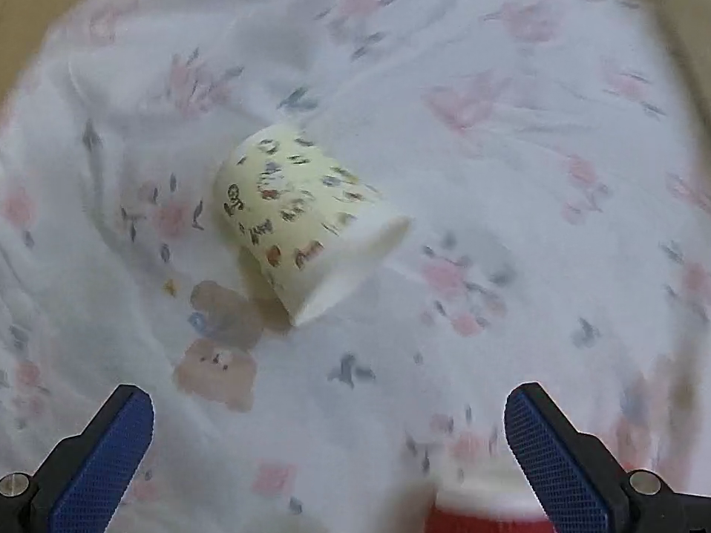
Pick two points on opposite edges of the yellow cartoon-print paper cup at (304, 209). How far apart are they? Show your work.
Actual size: about 5.3 cm
Edges: (255, 258), (346, 168)
Apparent size = sqrt((346 - 255)^2 + (258 - 168)^2) = 128 px
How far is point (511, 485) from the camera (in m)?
0.171
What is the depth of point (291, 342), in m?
0.223
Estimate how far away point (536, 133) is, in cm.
24.5
